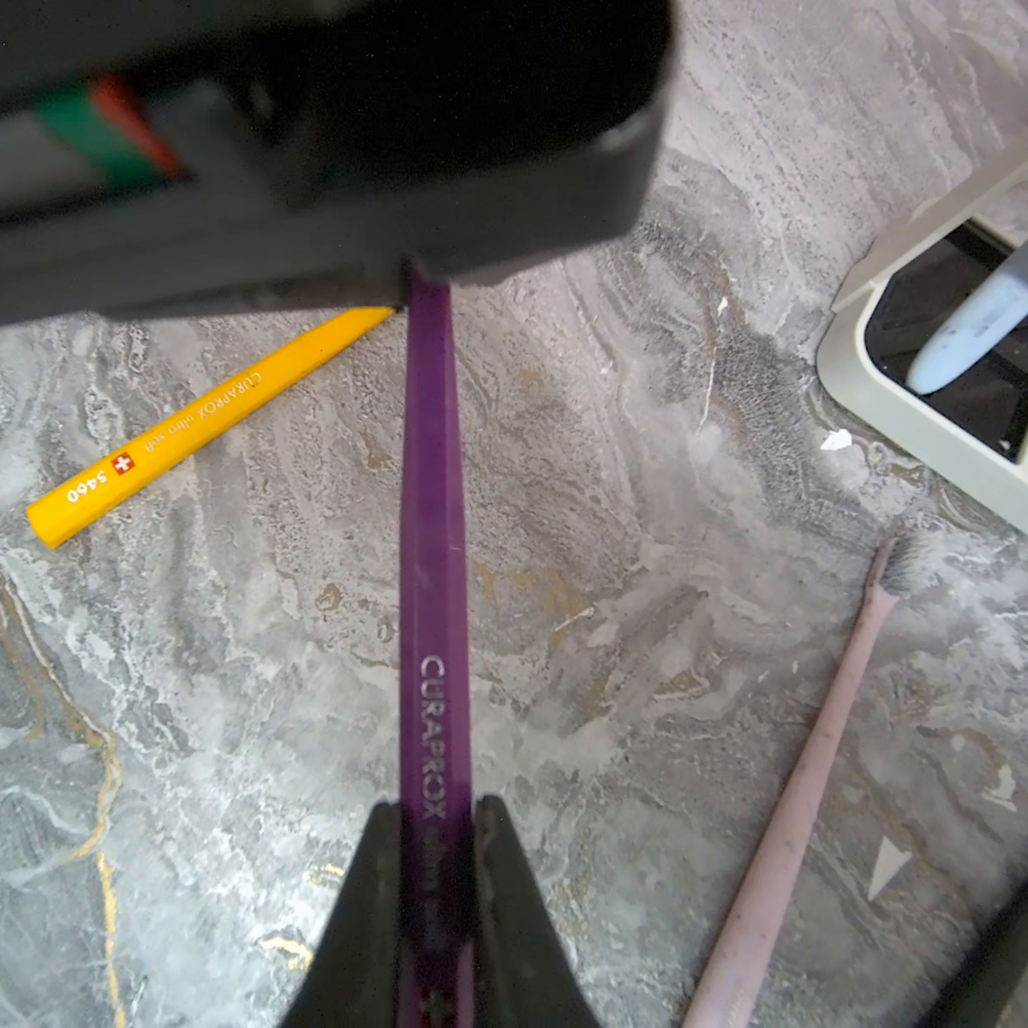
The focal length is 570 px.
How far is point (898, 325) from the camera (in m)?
0.201
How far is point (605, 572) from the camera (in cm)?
19.4
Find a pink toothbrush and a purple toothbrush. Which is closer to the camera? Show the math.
Pink toothbrush: pixel (728, 987), depth ≈ 16.8 cm
Purple toothbrush: pixel (437, 794), depth ≈ 8.5 cm
Compare the depths: 8.5 < 16.8
Closer: purple toothbrush
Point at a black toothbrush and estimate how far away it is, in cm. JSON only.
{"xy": [980, 972], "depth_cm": 17.4}
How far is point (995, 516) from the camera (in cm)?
20.9
